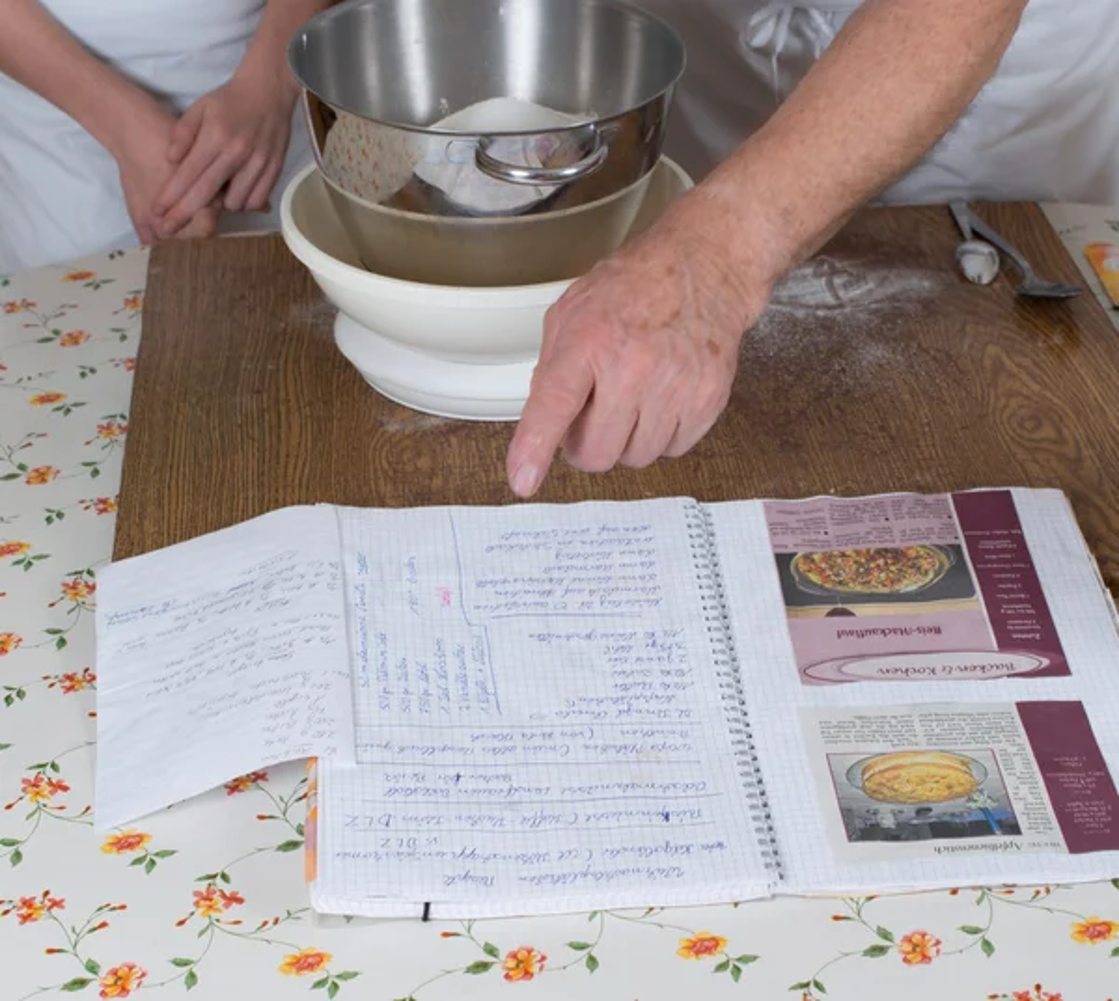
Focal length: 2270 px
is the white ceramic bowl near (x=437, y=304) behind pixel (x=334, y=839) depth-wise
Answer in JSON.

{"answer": true}

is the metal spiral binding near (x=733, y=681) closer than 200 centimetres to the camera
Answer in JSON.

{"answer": true}

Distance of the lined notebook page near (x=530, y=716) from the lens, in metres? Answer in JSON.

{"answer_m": 1.121}

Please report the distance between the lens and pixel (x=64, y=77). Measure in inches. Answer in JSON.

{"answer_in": 64.8}

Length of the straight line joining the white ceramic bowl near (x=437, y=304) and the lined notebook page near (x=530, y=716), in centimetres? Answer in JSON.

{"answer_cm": 26.4}

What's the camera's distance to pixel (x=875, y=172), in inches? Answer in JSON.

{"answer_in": 48.8}

